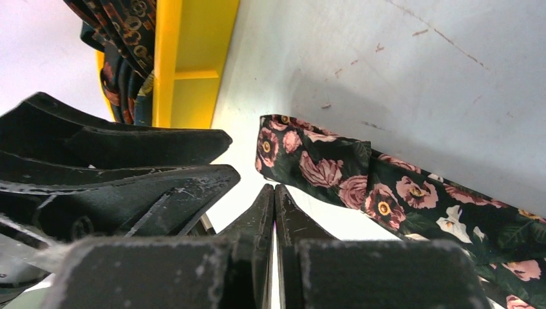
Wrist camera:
Operator: Of the two sideways gaps around the black rose-printed fabric necktie seen at x=425, y=208, is the gap to the left border the larger one?
Robot: yes
Operator: Reading the photo left to right like a line of English text, do you come to the black rose-printed fabric necktie seen at x=425, y=208 before or after the photo's centre?
Robot: after
